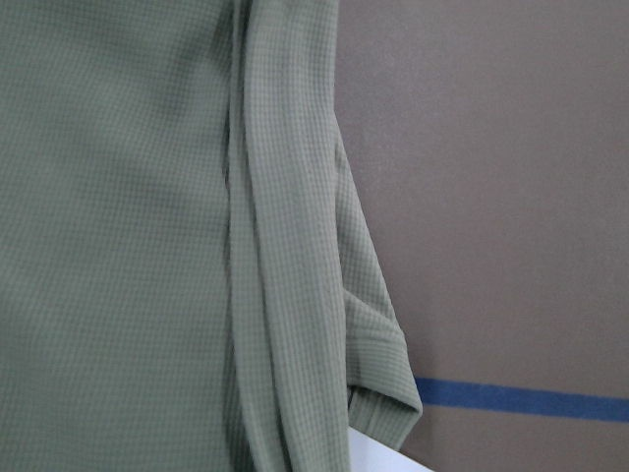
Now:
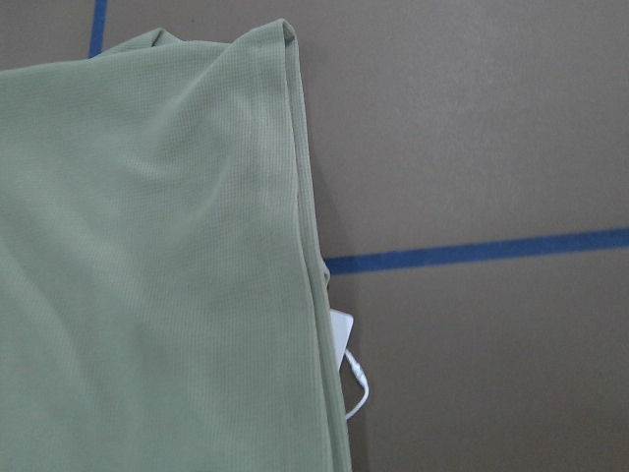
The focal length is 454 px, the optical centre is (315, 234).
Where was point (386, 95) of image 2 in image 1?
[511, 165]
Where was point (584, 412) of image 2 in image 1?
out of view
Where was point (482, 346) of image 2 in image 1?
out of view
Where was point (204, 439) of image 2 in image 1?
out of view
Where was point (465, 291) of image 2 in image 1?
[566, 455]
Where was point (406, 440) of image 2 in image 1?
out of view
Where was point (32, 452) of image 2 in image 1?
out of view
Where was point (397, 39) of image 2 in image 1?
[532, 94]
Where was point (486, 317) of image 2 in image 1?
out of view
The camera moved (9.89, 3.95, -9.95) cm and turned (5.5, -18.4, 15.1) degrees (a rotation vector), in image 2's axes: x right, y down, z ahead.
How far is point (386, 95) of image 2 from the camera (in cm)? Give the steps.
In image 1: (511, 165)
Lens distortion: small
Without the rotation = (511, 165) rotated by (-5.5, 18.4, -15.1) degrees = (686, 119)
Disparity in x = 686 - 386 = 300 px
Pixels from centre = 686 - 315 = 371 px
Depth = (focal length * move right - pixels from centre * move ahead) / disparity = (454 * 9.89 - 371 * (-9.95)) / 300 = (4490.06 - (-3691.45)) / 300 = 8181.51 / 300 = 27.3 cm
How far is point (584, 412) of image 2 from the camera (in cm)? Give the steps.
In image 1: out of view, so can't triangulate
Depth by eye ~ 20.6 cm
